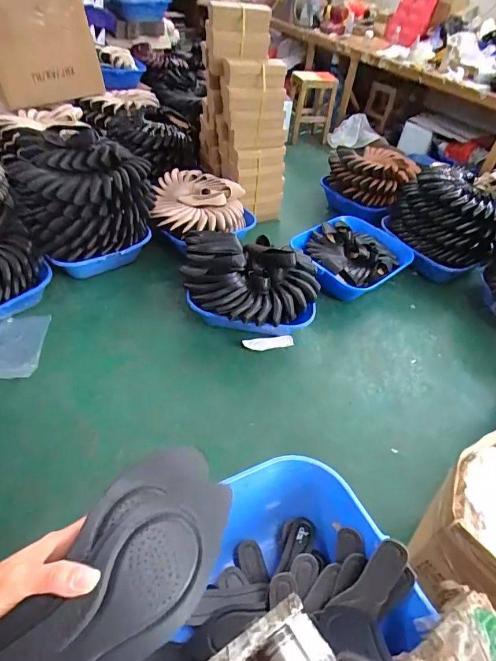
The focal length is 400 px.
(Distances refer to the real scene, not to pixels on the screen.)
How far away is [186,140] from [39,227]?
3.925 feet

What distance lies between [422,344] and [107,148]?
174.6cm

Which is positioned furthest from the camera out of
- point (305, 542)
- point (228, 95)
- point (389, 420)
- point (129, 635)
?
point (228, 95)

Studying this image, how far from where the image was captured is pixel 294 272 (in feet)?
5.60

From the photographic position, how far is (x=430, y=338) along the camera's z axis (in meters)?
1.98

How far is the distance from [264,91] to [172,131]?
0.79 metres

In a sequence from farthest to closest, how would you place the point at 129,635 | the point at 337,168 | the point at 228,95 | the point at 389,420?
1. the point at 337,168
2. the point at 228,95
3. the point at 389,420
4. the point at 129,635

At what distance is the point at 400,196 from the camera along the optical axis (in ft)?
7.31

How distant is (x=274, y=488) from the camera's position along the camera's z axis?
83.3cm

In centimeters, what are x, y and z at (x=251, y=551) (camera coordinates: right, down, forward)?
(0.6, 44.5, 80.9)

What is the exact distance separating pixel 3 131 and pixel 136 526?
7.998 ft

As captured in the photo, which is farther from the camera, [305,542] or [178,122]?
[178,122]

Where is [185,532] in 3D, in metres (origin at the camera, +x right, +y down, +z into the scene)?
(-0.048, 0.154, 0.307)

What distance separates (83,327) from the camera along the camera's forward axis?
6.107 feet

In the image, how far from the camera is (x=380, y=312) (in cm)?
196.6

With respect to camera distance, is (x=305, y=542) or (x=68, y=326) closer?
(x=305, y=542)

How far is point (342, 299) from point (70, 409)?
132.8 cm

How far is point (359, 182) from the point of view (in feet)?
7.43

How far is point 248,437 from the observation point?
1.53m

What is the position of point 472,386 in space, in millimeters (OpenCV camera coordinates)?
(1011, 254, 1809)

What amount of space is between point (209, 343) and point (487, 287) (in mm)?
1414

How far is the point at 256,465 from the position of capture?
808 millimetres

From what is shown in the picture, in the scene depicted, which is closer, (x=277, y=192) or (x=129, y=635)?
(x=129, y=635)
